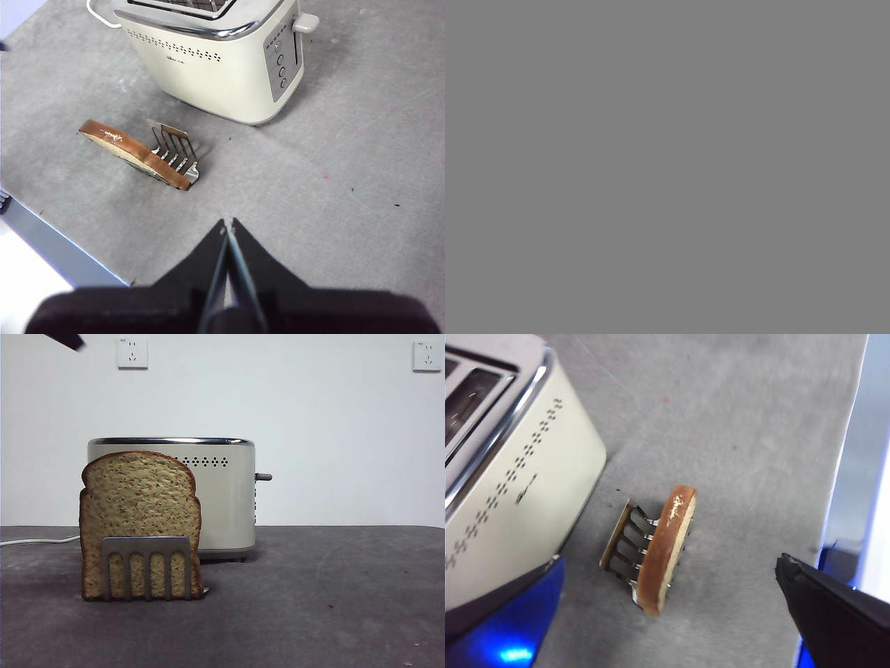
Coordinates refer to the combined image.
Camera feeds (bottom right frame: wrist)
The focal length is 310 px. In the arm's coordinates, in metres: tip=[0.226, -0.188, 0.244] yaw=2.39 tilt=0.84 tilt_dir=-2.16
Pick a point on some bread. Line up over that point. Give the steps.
Bread: pixel (665, 549)
Spot straight below the gripper: (711, 625)
Gap right in the image: about -0.025 m
Gap up in the image: about 0.043 m
Image right, in the arm's axes = (cos(yaw), sin(yaw)) = (cos(2.39), sin(2.39)) = (-0.731, 0.683)
Image up, in the arm's axes = (-sin(yaw), cos(yaw)) = (-0.683, -0.731)
Move = gap right * image right + gap up * image up = -0.025 * (-0.731, 0.683) + 0.043 * (-0.683, -0.731) = (-0.011, -0.049) m
Target = tip + move = (0.226, -0.188) + (-0.011, -0.049) = (0.215, -0.237) m
Distance to move = sqrt((-0.011)^2 + (-0.049)^2) = 0.050 m
Lined up before moving (within 0.02 m)? 0.050 >= 0.02, so no
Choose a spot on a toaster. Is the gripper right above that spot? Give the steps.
Toaster: pixel (507, 494)
Spot straight below the gripper: (711, 625)
Gap right in the image: about -0.161 m
Gap up in the image: about 0.095 m
Image right, in the arm's axes = (cos(yaw), sin(yaw)) = (cos(2.39), sin(2.39)) = (-0.731, 0.683)
Image up, in the arm's axes = (-sin(yaw), cos(yaw)) = (-0.683, -0.731)
Move = gap right * image right + gap up * image up = -0.161 * (-0.731, 0.683) + 0.095 * (-0.683, -0.731) = (0.053, -0.179) m
Target = tip + move = (0.226, -0.188) + (0.053, -0.179) = (0.279, -0.367) m
Distance to move = sqrt(0.053^2 + (-0.179)^2) = 0.187 m
Lined up (within 0.02 m)? 0.187 >= 0.02, so no
